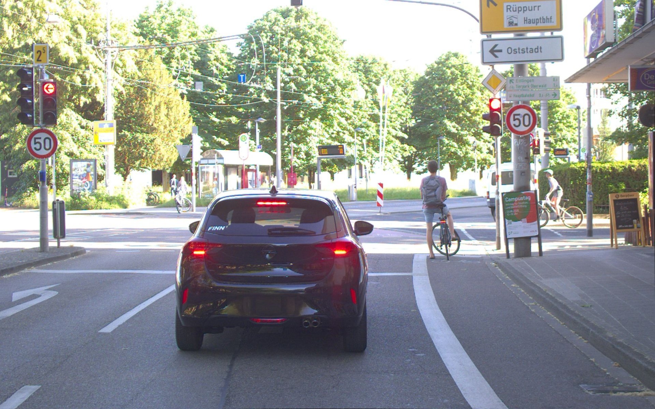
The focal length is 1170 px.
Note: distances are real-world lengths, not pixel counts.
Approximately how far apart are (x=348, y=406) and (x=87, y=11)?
5960 centimetres

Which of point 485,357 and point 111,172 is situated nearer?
point 485,357

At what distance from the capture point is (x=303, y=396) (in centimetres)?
849

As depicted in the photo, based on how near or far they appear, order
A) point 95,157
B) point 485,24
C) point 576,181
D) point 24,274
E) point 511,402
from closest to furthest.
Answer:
point 511,402
point 24,274
point 485,24
point 576,181
point 95,157

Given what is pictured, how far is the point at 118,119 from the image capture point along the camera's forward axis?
5997 centimetres

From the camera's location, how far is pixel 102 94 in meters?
69.7

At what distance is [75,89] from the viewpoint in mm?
63351

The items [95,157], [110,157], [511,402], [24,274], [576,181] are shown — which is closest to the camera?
[511,402]

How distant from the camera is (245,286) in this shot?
960 cm

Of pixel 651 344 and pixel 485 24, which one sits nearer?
pixel 651 344

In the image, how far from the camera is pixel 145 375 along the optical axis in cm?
932

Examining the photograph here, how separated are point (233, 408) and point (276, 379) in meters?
1.31

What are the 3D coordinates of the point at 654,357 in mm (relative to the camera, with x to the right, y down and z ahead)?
(2700, 1277, 9578)

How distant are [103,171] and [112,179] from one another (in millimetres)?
645

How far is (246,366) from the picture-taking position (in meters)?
9.84

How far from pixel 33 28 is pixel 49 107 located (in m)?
5.44

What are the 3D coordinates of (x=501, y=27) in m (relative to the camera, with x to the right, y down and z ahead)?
(3.30, -3.22, 21.90)

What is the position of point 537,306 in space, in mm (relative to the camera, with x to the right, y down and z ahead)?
(2576, 1287, 14204)

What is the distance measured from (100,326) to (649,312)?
18.7 feet

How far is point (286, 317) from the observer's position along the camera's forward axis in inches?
379

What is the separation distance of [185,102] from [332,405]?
6097cm

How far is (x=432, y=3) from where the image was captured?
25.1 m

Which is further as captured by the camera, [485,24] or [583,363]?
[485,24]
